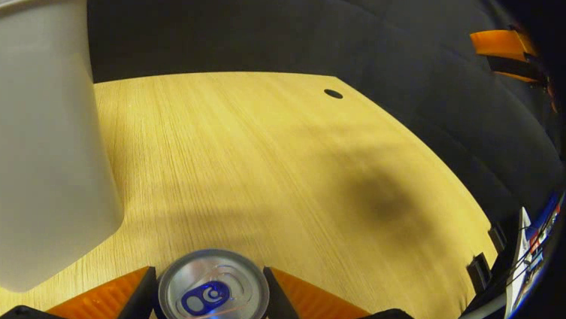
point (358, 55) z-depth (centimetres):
75
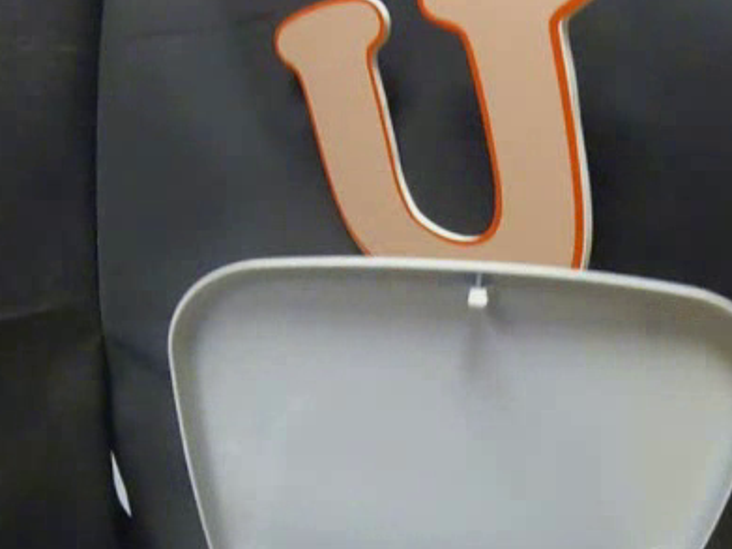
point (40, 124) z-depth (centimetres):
65
